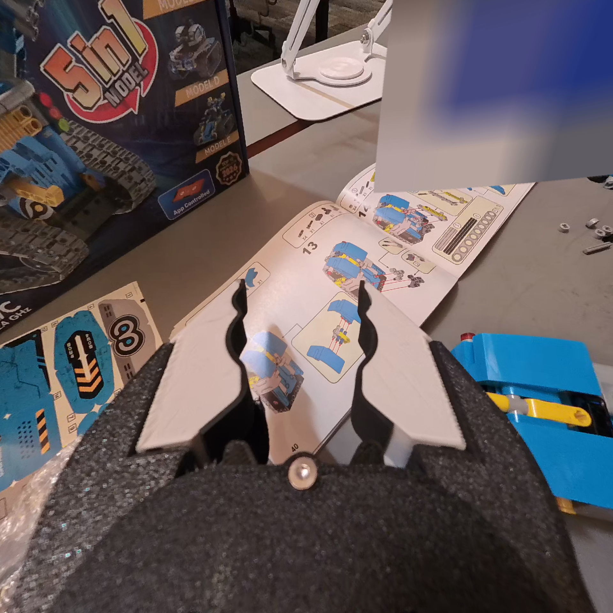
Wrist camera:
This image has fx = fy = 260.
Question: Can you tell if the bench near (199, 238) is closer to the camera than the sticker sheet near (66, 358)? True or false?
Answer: False

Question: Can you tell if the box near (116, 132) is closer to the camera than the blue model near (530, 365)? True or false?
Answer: False

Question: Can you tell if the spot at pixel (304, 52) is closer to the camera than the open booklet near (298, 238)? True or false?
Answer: False

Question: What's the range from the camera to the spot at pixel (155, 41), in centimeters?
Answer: Roughly 14.8 cm from the viewpoint.

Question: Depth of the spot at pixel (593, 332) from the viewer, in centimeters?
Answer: Roughly 17.9 cm.

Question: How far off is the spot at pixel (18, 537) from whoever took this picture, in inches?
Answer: 4.3 in from the camera.

